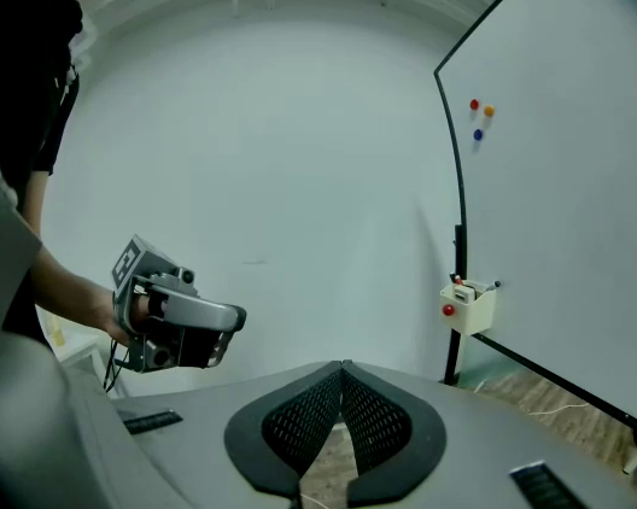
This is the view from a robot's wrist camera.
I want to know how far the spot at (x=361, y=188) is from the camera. The spot at (x=361, y=188) sits about 34.3 inches away.
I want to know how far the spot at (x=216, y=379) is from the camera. The spot at (x=216, y=379) sits about 32.8 inches away.
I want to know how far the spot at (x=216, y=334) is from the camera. The spot at (x=216, y=334) sits about 7.3 inches away.
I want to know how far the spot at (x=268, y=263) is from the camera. The spot at (x=268, y=263) sits about 33.3 inches away.
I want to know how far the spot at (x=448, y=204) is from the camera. The spot at (x=448, y=204) sits about 36.1 inches away.
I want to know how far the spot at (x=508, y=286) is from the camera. The spot at (x=508, y=286) sits about 11.0 inches away.
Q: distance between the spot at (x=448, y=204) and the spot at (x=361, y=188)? ~22.1 inches
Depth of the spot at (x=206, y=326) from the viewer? It's 6.1 inches away.
